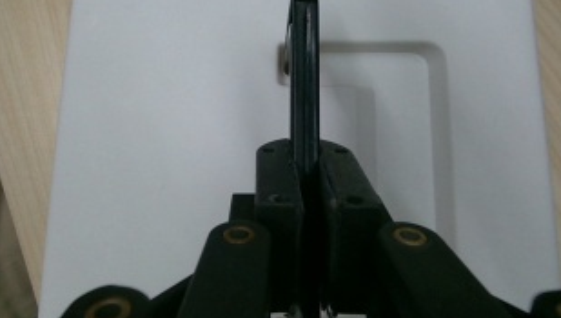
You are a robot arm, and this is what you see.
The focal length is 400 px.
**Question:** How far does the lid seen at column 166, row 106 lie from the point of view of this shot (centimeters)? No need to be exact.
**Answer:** 13cm.

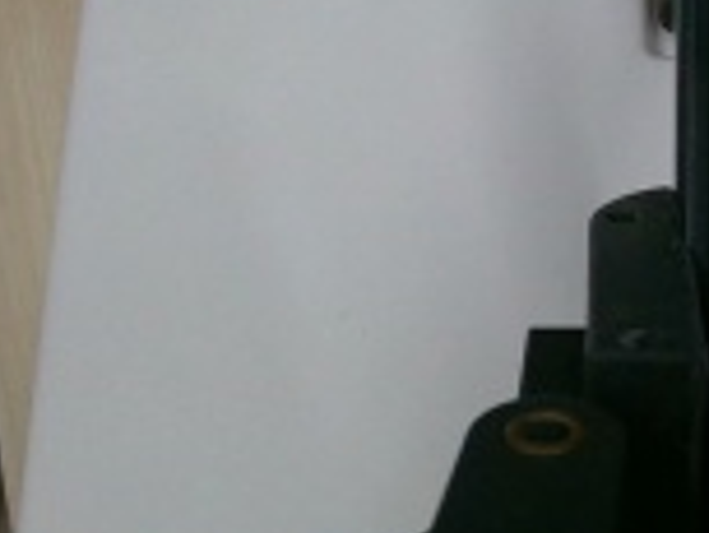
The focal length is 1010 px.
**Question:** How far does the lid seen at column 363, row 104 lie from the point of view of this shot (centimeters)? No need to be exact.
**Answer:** 13cm.

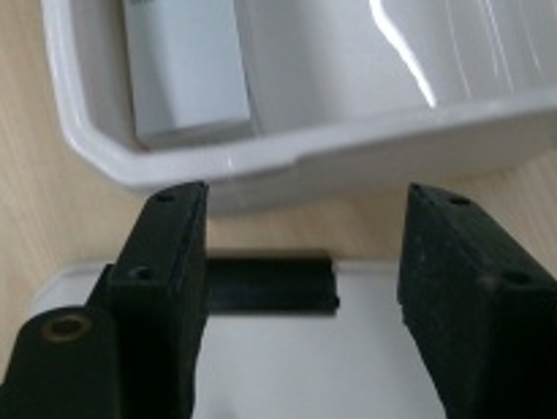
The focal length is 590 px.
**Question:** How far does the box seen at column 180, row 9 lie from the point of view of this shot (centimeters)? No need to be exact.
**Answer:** 18cm.

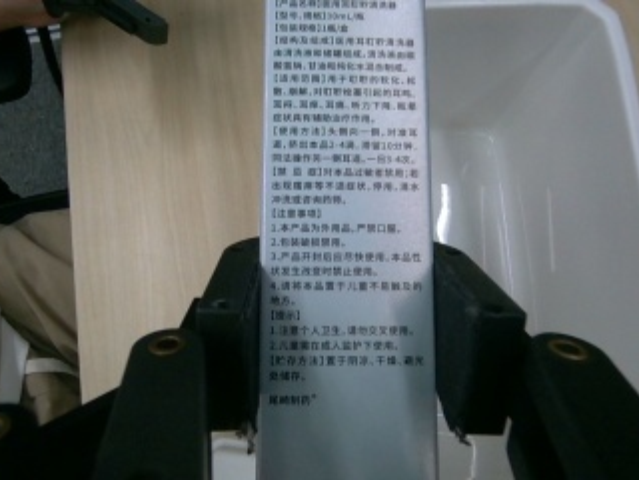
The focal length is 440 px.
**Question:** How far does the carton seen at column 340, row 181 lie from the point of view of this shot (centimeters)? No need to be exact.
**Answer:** 9cm.

